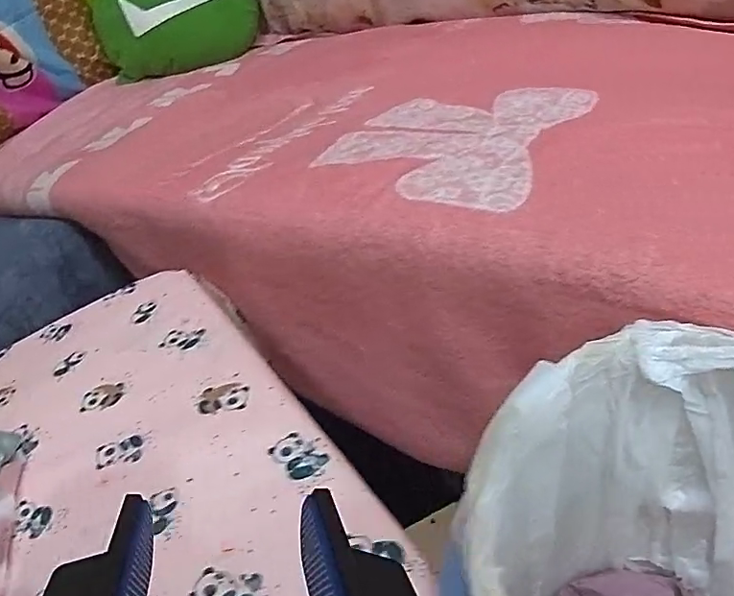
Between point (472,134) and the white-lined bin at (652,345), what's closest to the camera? The white-lined bin at (652,345)
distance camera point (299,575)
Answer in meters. 0.255 meters
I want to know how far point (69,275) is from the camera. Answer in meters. 0.736 meters
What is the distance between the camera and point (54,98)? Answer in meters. 1.047 meters
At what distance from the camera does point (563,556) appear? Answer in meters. 0.373 meters
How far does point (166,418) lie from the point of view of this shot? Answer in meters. 0.363 meters
